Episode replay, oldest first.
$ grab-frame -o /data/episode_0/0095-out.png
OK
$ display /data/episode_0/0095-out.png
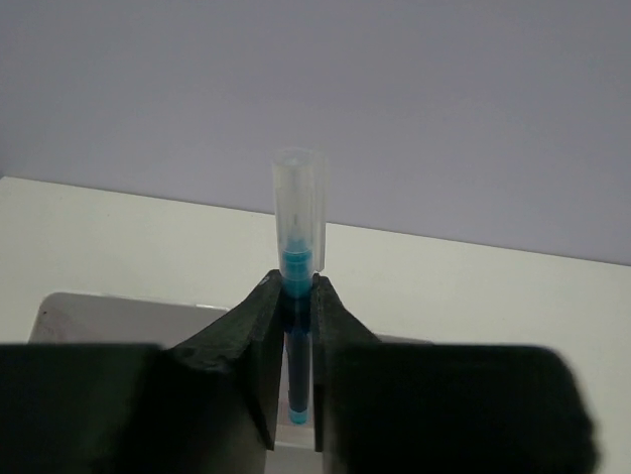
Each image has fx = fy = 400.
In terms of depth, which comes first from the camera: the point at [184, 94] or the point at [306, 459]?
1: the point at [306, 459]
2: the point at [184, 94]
1
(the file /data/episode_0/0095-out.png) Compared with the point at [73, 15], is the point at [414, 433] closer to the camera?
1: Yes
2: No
1
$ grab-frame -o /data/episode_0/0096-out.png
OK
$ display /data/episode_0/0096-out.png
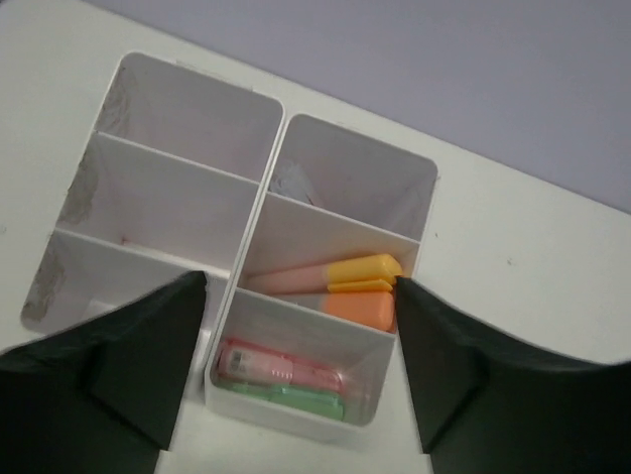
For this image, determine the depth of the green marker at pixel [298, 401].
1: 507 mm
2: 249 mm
2
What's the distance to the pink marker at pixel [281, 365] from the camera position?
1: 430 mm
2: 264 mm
2
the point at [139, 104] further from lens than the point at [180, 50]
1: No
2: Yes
1
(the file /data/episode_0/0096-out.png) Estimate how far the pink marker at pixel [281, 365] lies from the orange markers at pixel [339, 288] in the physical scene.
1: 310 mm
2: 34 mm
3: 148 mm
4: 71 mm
4
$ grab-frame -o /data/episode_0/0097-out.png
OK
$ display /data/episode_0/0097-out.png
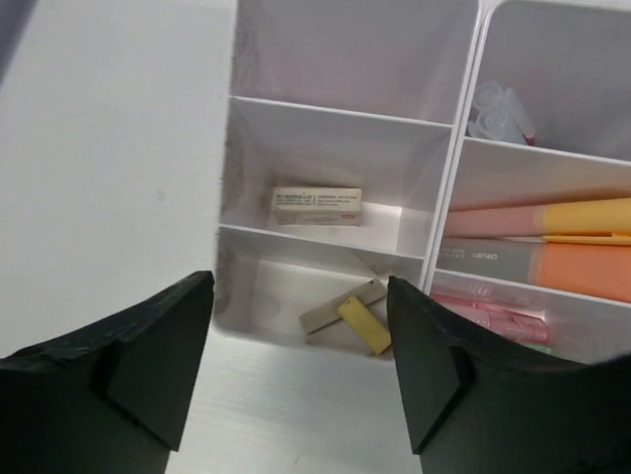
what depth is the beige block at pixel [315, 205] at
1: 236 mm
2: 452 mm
1
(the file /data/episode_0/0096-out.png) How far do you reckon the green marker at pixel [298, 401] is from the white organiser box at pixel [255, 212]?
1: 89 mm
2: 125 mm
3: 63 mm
2
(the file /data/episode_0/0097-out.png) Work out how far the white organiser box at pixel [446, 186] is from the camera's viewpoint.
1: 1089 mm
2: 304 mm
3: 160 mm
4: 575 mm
3
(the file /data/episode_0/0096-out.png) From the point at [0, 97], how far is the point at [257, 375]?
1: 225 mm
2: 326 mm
2
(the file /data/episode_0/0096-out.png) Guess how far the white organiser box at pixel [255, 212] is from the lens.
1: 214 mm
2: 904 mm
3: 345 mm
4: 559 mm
1
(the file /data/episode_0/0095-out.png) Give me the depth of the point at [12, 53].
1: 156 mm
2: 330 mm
2
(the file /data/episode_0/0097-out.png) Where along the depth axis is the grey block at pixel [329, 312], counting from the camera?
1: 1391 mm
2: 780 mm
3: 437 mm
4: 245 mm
4
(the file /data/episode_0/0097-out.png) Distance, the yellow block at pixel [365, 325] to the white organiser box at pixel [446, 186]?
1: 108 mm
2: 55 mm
1
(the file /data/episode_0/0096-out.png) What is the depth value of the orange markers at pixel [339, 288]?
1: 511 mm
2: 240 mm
2
